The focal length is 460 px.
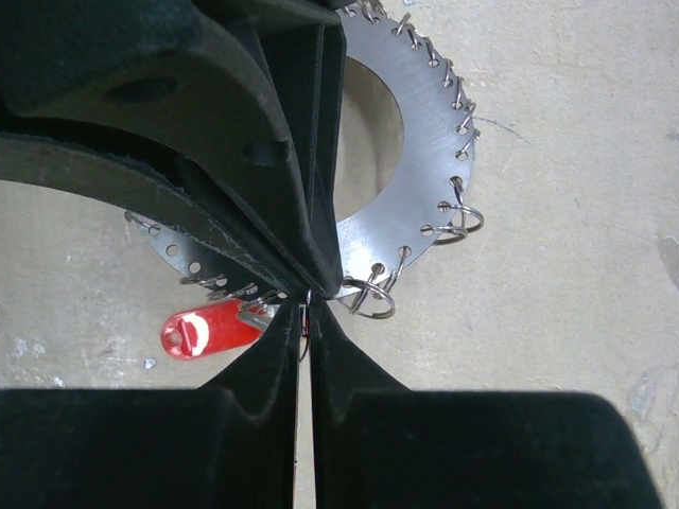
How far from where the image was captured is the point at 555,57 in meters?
0.23

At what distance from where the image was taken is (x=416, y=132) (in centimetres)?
17.1

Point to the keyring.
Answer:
(418, 159)

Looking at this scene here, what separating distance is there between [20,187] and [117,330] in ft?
0.25

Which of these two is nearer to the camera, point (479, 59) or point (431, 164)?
point (431, 164)

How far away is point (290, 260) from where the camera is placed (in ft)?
0.40

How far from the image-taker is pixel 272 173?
3.40 inches

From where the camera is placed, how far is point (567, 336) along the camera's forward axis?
249mm

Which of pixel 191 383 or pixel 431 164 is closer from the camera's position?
pixel 431 164

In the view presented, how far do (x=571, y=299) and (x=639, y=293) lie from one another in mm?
40

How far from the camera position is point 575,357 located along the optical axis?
0.25 metres

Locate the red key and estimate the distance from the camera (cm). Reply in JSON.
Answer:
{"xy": [206, 330], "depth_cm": 21.2}

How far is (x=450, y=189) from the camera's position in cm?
17.0

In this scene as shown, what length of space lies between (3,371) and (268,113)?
0.21 m

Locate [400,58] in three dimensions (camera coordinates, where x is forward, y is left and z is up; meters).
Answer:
(0.172, -0.022, 0.072)

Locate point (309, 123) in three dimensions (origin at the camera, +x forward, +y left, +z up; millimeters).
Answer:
(111, 8, 32)

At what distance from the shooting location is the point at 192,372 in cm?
21.6

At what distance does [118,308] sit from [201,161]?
0.517ft
